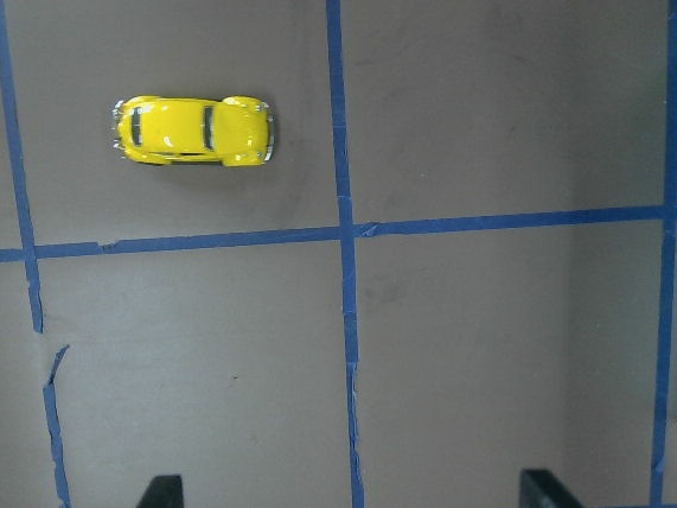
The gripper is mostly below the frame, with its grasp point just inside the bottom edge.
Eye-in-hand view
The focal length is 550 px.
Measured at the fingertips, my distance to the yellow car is 0.299 m.
